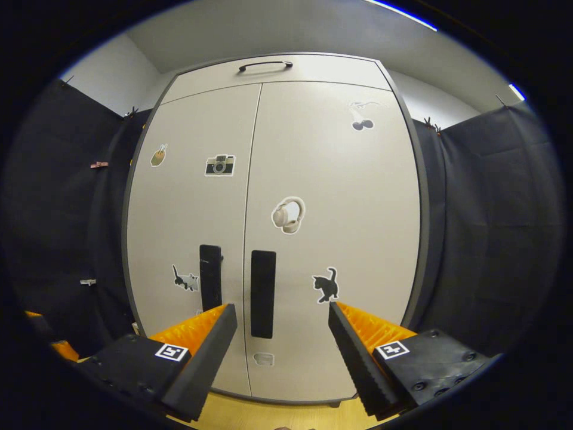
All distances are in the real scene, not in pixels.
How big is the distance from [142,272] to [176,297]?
0.10 metres

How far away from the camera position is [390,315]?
8.89 inches

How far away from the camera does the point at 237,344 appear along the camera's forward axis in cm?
24.8

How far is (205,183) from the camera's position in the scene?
27.1 centimetres

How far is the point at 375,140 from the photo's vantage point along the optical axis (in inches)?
9.87

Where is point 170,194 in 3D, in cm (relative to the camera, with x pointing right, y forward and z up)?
(-19.4, 27.7, 3.9)

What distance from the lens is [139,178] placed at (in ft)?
0.96

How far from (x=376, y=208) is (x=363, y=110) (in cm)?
19.0

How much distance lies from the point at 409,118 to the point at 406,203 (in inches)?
7.13

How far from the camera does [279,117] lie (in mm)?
270

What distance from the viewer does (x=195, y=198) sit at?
0.27m

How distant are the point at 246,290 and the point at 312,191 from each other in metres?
0.18

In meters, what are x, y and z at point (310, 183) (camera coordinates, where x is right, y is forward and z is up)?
(0.032, 0.255, 0.049)

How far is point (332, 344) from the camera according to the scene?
0.763 feet

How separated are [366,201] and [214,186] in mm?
220

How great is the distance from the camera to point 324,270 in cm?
24.3

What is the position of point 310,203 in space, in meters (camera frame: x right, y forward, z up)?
(0.032, 0.252, 0.018)

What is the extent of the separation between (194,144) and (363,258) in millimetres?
335
